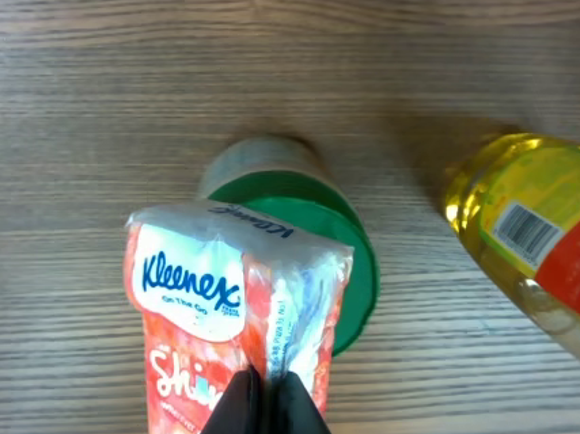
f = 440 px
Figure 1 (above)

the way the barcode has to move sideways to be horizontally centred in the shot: left.
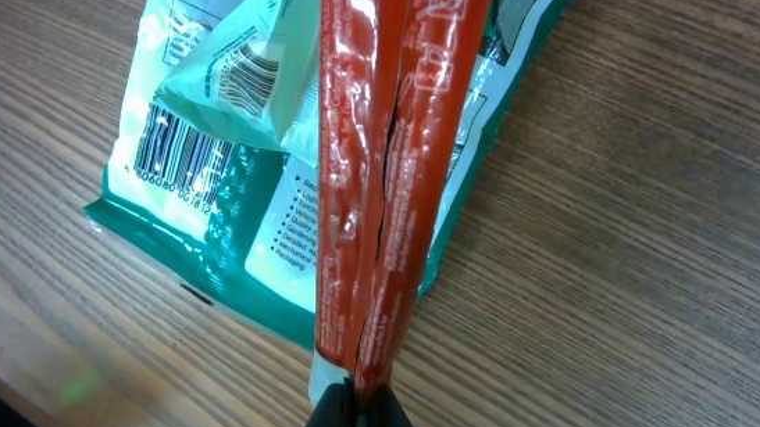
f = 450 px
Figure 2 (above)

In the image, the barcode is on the left.
